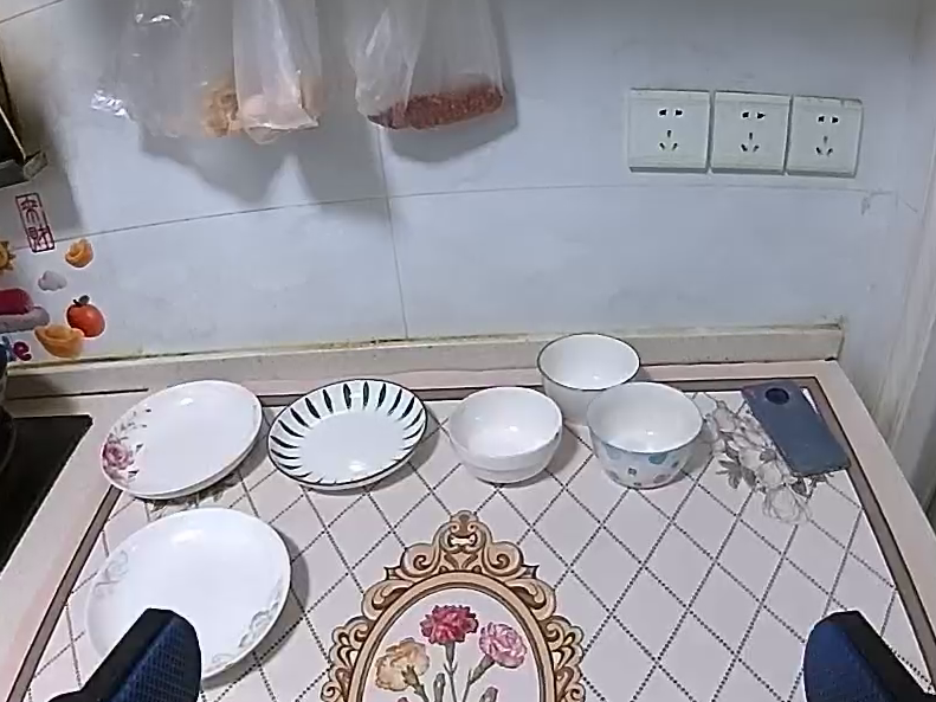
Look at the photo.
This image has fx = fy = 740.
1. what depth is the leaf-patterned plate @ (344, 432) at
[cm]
82.3
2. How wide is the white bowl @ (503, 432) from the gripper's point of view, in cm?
11.5
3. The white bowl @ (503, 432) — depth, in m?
0.776
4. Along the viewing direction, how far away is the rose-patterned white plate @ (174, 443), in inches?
32.6
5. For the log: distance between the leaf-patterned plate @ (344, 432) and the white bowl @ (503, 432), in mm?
187
